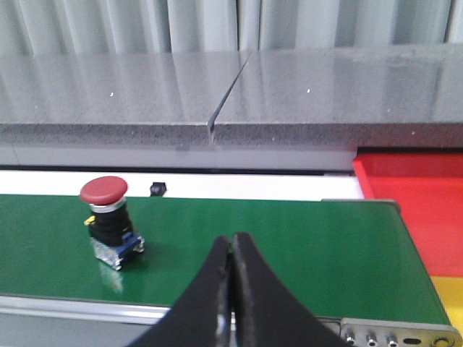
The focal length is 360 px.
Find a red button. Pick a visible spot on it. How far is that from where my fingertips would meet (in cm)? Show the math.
Where the fingertips would meet: at (238, 262), depth: about 11.7 cm
Red button: at (103, 191), depth: about 28.0 cm
Ahead = object depth - fingertip depth = 28.0 - 11.7 = 16.3 cm
Right of the fingertips: about -10.1 cm
Down from the fingertips: about -1.1 cm
Distance = sqrt(ahead^2 + right^2 + down^2) = sqrt(16.3^2 + (-10.1)^2 + (-1.1)^2) = 19.2 cm
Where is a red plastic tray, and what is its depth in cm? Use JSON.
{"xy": [425, 182], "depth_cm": 52.9}
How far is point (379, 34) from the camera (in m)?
1.035
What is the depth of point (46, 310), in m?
0.292
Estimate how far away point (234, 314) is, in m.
0.095
